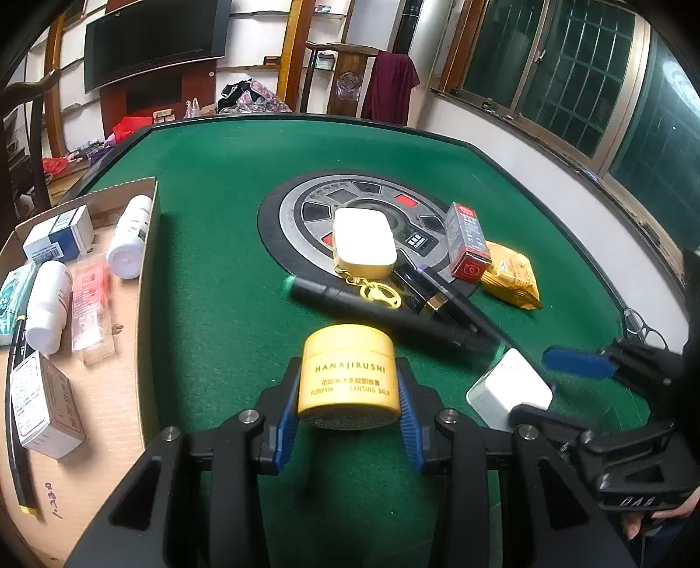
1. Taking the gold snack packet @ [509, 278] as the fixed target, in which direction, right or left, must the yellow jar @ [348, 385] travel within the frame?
right
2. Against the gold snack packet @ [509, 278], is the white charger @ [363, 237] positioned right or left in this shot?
left
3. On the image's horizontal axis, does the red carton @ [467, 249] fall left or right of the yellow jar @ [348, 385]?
right
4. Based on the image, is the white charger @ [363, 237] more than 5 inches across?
No
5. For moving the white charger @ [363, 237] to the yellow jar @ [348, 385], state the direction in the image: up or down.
down
